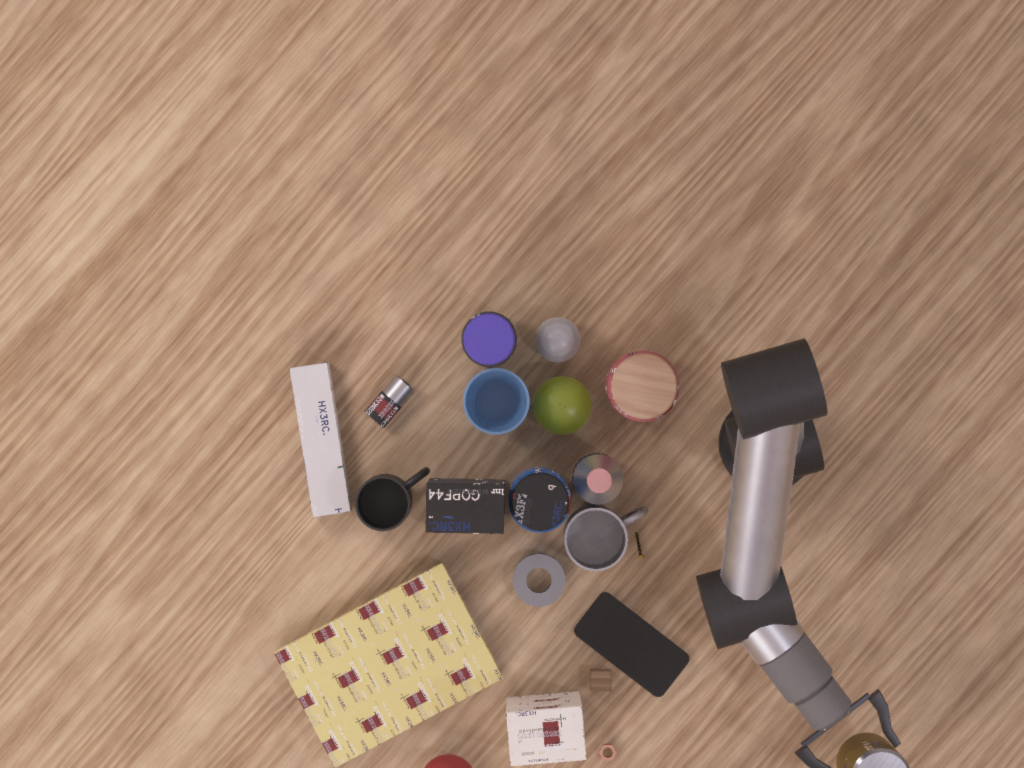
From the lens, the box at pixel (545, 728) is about 3.58 m away.
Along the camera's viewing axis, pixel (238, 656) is 3.75 m out.
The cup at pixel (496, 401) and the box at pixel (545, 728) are 0.43 m apart.
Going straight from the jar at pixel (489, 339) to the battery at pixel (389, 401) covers 0.18 m.
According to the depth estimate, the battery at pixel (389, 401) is 3.71 m from the camera.
